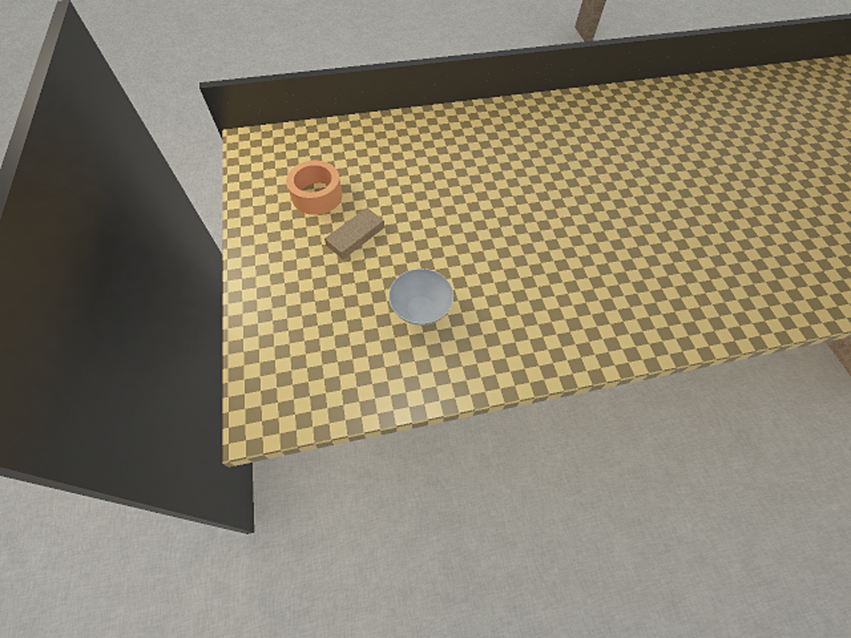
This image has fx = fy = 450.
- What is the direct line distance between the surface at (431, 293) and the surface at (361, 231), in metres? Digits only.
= 0.189
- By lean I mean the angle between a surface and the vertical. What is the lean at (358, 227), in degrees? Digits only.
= 89
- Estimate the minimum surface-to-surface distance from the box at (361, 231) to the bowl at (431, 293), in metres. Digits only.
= 0.130
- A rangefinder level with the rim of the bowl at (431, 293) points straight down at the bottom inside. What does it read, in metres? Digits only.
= 0.043
